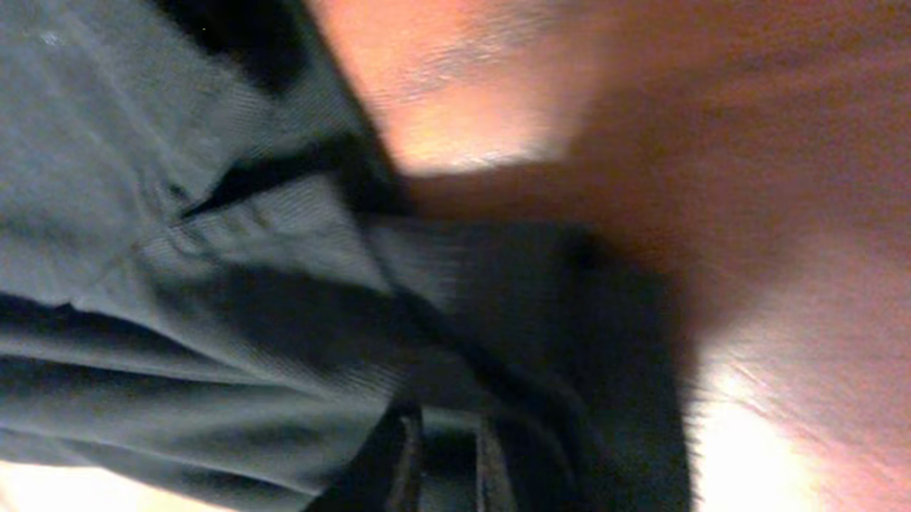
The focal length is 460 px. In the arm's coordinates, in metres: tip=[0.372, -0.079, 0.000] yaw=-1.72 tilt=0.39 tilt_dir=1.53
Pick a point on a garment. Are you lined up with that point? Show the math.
Garment: at (289, 349)
Spot straight below the gripper: (450, 423)
Offset right in the picture ≈ -0.041 m
Offset up in the picture ≈ 0.005 m
Picture right, in the arm's axes = (cos(yaw), sin(yaw)) = (cos(-1.72), sin(-1.72)) = (-0.149, -0.989)
Picture up, in the arm's axes = (-sin(yaw), cos(yaw)) = (0.989, -0.149)
Move = offset right * picture right + offset up * picture up = -0.041 * (-0.149, -0.989) + 0.005 * (0.989, -0.149) = (0.011, 0.040) m
New position = tip + move = (0.372, -0.079) + (0.011, 0.040) = (0.383, -0.039) m
Length of the move = sqrt(0.011^2 + 0.040^2) = 0.041 m
Lined up (within 0.02 m)? 0.041 >= 0.02, so no
